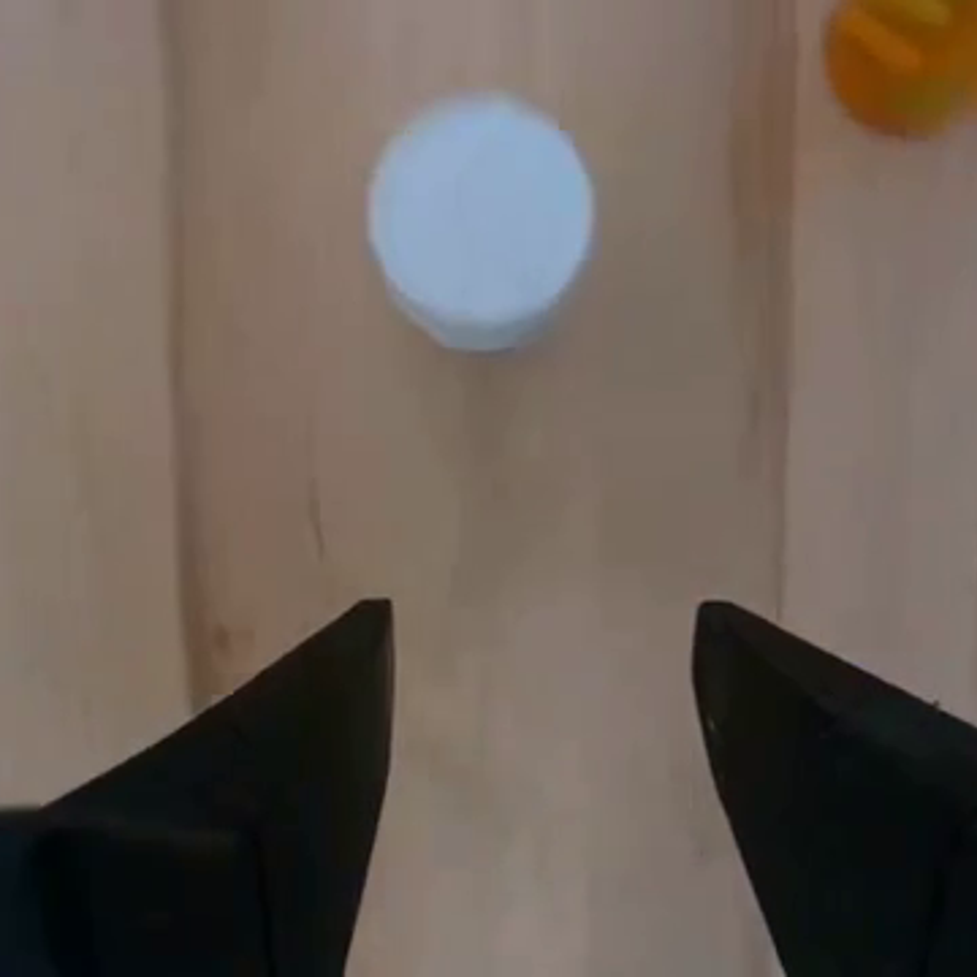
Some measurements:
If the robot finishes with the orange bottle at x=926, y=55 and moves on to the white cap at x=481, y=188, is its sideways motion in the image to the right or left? Left.
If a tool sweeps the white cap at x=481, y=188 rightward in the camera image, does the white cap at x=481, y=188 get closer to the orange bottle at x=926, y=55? Yes.
